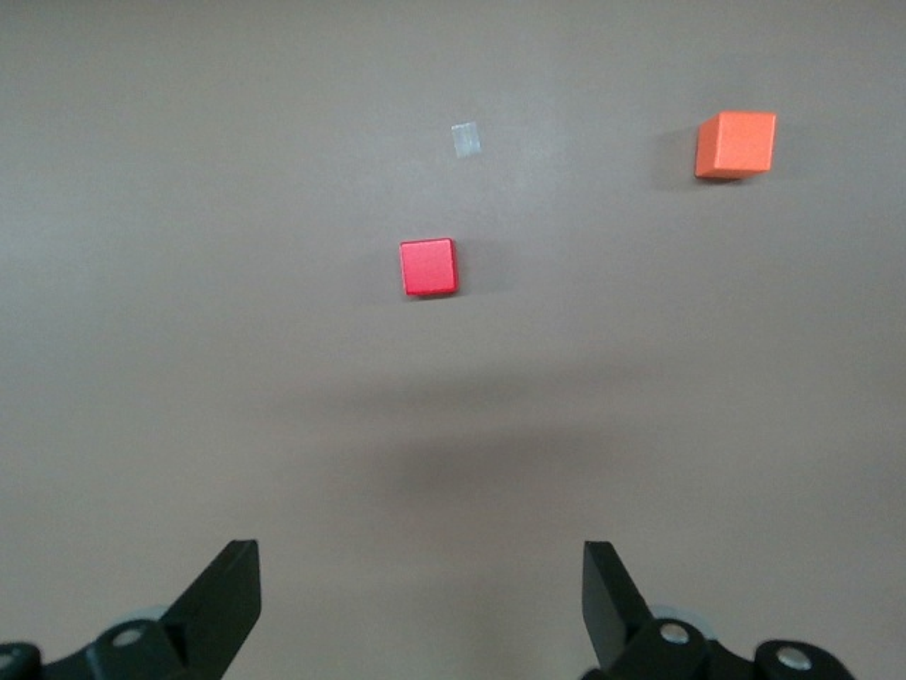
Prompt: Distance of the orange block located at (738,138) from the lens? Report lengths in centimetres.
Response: The depth is 47.1 centimetres.

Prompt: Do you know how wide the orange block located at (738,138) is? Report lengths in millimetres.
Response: Maybe 61 millimetres.

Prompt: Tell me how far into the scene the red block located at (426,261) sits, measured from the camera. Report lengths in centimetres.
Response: Estimated at 50.3 centimetres.

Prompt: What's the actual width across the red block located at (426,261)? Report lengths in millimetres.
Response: It measures about 50 millimetres.

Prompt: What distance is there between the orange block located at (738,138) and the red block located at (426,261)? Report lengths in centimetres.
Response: Close to 29.2 centimetres.

